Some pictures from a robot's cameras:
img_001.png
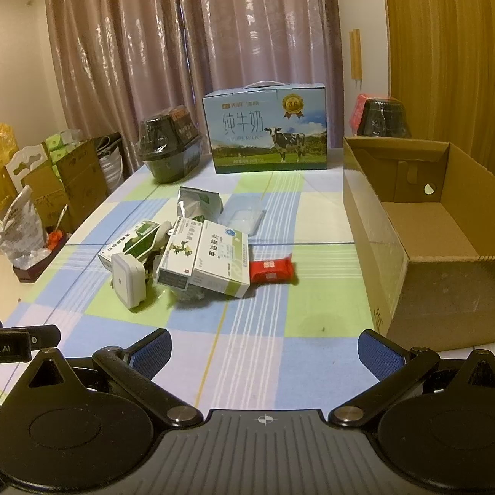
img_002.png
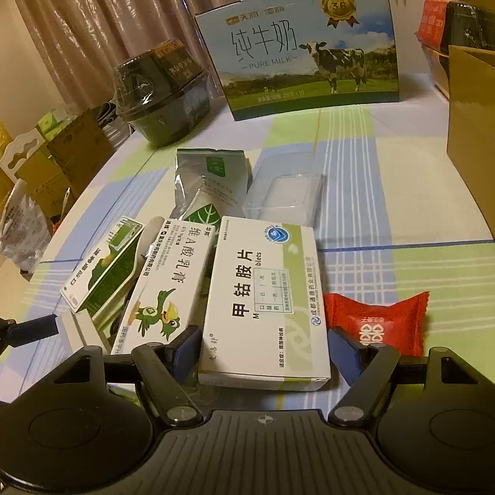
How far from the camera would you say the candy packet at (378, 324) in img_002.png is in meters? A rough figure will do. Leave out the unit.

0.15

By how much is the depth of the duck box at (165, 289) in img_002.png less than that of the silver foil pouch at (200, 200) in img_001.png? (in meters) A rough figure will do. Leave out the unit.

0.32

